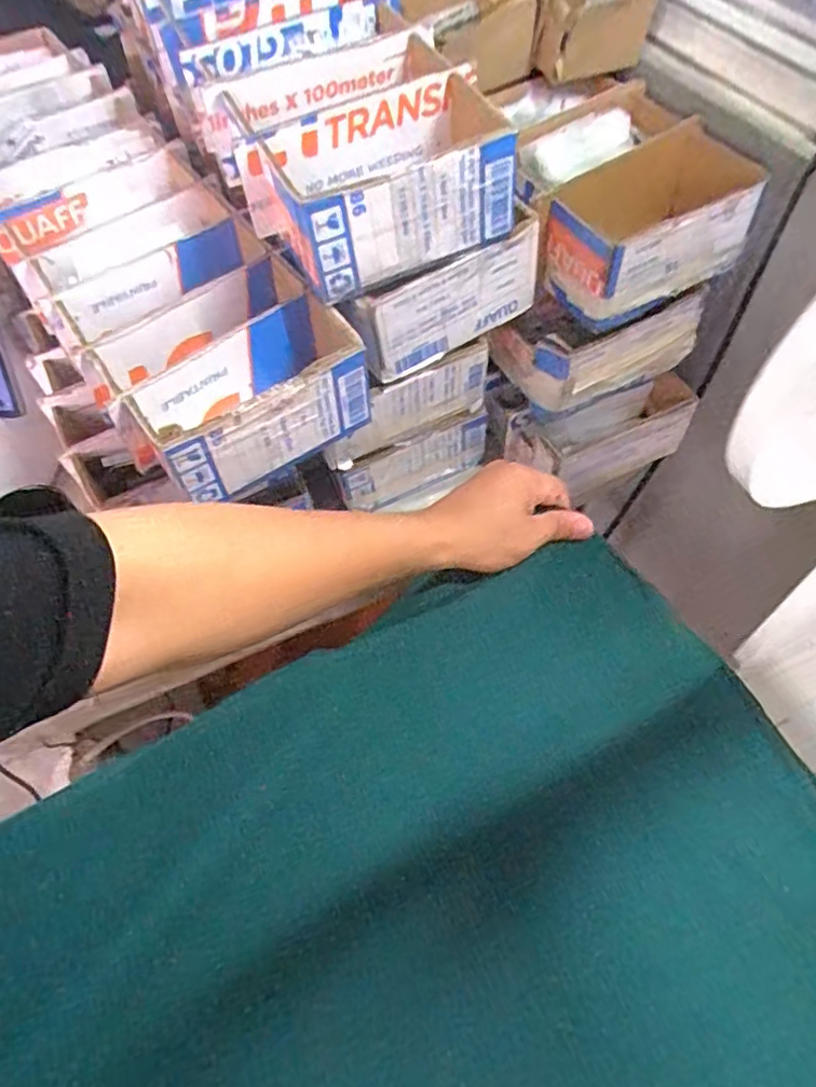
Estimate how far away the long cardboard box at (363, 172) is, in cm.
46.3
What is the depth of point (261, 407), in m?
0.42
